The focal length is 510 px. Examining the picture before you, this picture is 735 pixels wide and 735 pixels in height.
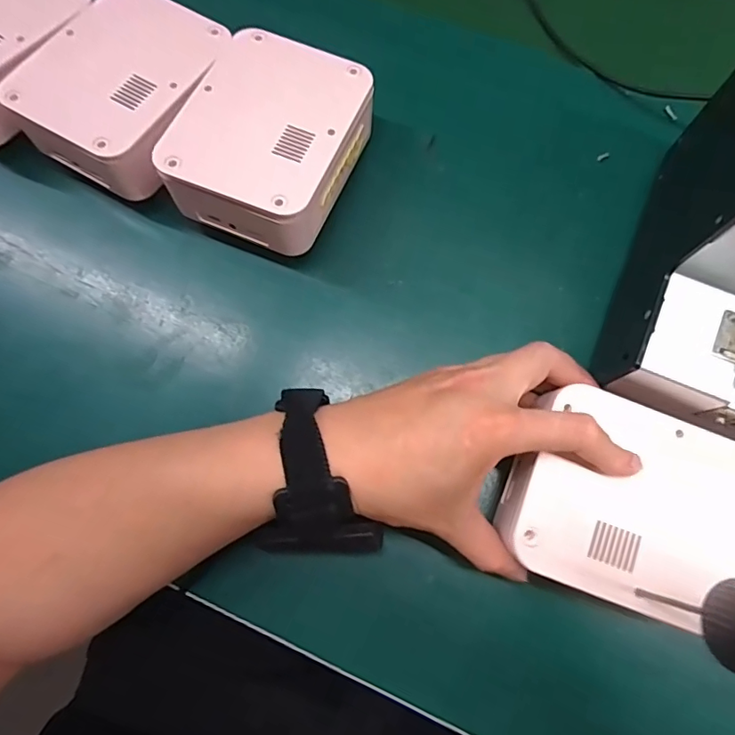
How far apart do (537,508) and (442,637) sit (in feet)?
0.36

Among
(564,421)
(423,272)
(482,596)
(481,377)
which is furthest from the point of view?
(423,272)

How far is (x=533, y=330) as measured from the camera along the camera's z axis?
0.33 metres

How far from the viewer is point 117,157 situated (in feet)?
1.03

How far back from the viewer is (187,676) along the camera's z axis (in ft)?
1.23

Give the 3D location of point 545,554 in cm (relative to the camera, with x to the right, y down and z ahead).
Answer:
(8.9, 9.2, 25.0)

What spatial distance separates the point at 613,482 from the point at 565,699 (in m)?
0.14

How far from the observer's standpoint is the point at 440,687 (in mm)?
299

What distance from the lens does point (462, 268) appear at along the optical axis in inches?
13.42

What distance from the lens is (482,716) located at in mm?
291

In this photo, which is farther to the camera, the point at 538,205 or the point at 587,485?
the point at 538,205

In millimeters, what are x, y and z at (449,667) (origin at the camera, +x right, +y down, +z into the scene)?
(49, 176, 300)

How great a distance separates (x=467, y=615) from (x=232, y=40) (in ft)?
1.29

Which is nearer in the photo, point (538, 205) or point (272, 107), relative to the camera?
point (272, 107)

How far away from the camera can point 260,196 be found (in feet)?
0.95

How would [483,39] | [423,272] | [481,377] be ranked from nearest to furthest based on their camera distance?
[481,377]
[423,272]
[483,39]

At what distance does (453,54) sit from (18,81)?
29.6 cm

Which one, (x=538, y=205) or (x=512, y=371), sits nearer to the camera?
(x=512, y=371)

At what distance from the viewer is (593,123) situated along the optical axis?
0.36 metres

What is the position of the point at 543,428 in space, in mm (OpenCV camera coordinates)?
(81, 28, 231)

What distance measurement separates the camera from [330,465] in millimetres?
239

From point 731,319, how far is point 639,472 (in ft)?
0.29

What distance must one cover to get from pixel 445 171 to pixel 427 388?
18.6 centimetres
